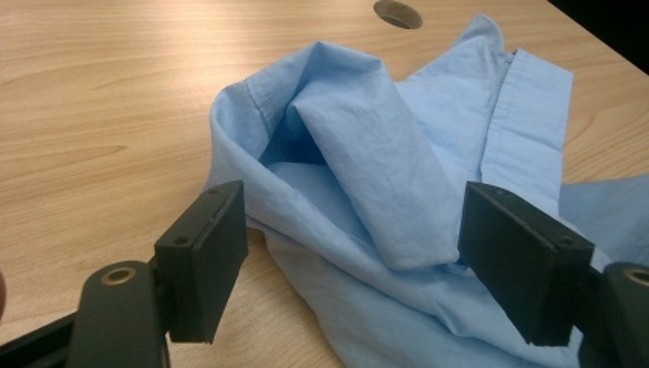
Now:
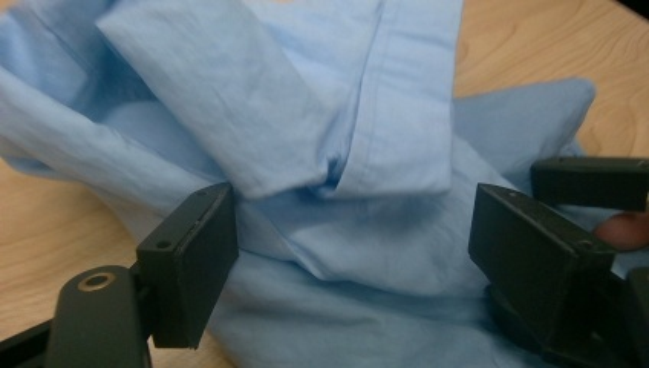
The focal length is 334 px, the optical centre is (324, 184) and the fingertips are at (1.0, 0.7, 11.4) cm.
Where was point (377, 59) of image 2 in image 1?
[492, 151]
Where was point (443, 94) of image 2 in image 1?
[551, 190]
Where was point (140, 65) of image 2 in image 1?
[325, 143]
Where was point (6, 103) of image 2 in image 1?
[232, 165]
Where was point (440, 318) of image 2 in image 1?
out of view
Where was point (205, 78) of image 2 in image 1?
[380, 165]
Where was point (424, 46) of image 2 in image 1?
[533, 145]
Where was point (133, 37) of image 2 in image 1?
[326, 122]
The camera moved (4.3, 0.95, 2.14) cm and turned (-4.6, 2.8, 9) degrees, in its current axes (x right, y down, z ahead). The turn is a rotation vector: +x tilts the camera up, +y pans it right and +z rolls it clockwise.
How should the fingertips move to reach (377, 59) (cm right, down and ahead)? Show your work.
In image 1: (492, 151)
Lens distortion: small
With the camera's turn undone = (492, 151) rotated by (4.6, -2.8, -9) degrees = (465, 100)
Disparity in x = 465 − 377 = 88 px
Pixels from centre = 465 − 324 = 141 px
Depth = (focal length × move right − pixels from centre × move ahead) / disparity = (334 × 4.3 − 141 × 2.14) / 88 = (1436.2 − 301.74) / 88 = 1134.46 / 88 = 12.9 cm
Right of the camera = (x − centre x) × depth / focal length = (377 − 324) × 12.9 / 334 = 2.0 cm
Down from the camera = (y − centre y) × depth / focal length = (59 − 184) × 12.9 / 334 = -4.8 cm
Offset = (right, down, depth) − fingertips = (2.0, -4.8, 12.9) − (1.0, 0.7, 11.4) = (1.0, -5.5, 1.5) cm
Between the fingers? no
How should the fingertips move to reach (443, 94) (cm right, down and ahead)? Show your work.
In image 1: (551, 190)
Lens distortion: small
With the camera's turn undone = (551, 190) rotated by (4.6, -2.8, -9) degrees = (525, 130)
Disparity in x = 525 − 443 = 82 px
Pixels from centre = 525 − 324 = 201 px
Depth = (focal length × move right − pixels from centre × move ahead) / disparity = (334 × 4.3 − 201 × 2.14) / 82 = (1436.2 − 430.14) / 82 = 1006.06 / 82 = 12.3 cm
Right of the camera = (x − centre x) × depth / focal length = (443 − 324) × 12.3 / 334 = 4.4 cm
Down from the camera = (y − centre y) × depth / focal length = (94 − 184) × 12.3 / 334 = -3.3 cm
Offset = (right, down, depth) − fingertips = (4.4, -3.3, 12.3) − (1.0, 0.7, 11.4) = (3.4, -4.0, 0.9) cm
Between the fingers? no
